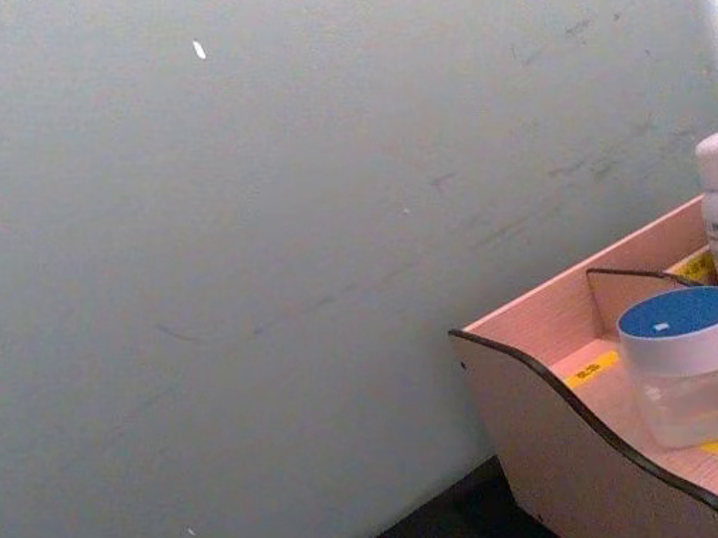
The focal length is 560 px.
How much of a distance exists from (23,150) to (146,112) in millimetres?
71

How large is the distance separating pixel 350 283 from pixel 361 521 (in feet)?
0.659

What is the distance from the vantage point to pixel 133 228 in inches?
13.61

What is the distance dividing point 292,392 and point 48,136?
0.221 metres

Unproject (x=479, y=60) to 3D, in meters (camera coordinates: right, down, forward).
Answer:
(0.083, -0.144, 0.388)

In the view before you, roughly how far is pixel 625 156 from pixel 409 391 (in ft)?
0.834

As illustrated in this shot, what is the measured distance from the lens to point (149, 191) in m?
0.344

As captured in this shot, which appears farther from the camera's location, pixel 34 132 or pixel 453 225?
pixel 453 225

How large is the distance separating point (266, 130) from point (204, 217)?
0.221 ft

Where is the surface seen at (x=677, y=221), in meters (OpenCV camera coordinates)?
(0.257, -0.038, 0.442)

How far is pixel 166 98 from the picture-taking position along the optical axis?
0.337 metres

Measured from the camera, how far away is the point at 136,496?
37.9 cm

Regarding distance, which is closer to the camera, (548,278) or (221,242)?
(221,242)

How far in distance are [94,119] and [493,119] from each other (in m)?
0.260

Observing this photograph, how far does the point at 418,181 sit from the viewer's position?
0.392 m

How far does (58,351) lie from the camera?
0.347m

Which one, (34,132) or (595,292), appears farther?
(595,292)

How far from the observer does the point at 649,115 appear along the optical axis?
0.440 m

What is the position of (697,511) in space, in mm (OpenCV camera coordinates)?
(147, 105, 232)

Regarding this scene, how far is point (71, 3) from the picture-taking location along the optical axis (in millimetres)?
314

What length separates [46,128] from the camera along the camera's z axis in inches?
12.68
